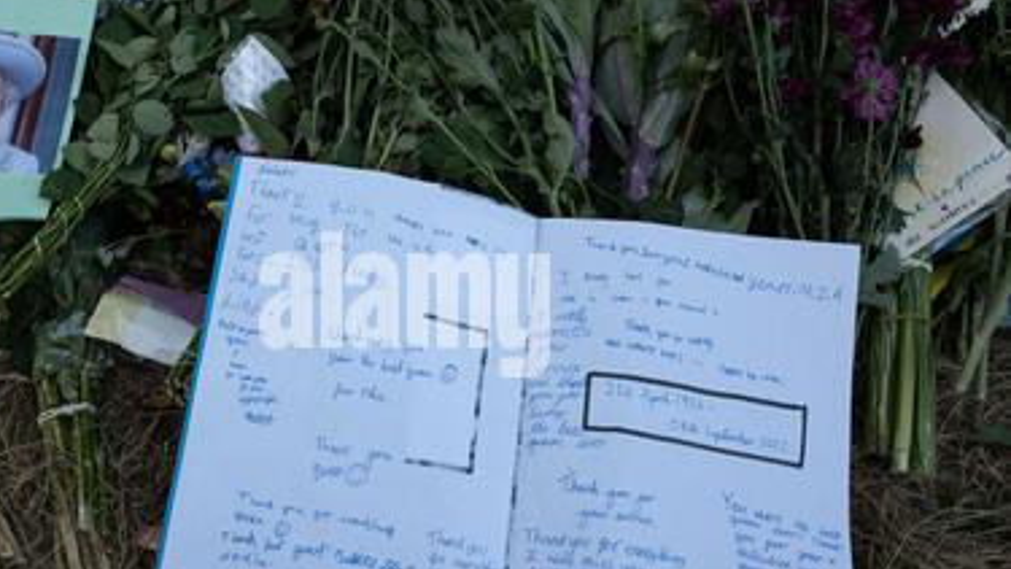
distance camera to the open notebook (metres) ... 1.139
